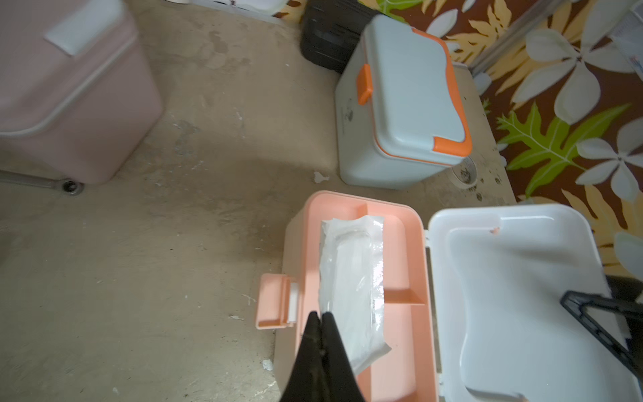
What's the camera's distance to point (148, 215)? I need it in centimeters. 30.2 centimeters.
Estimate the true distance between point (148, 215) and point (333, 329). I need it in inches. 12.7 inches.
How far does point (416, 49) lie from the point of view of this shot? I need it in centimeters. 34.7 centimeters.
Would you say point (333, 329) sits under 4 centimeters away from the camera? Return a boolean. False
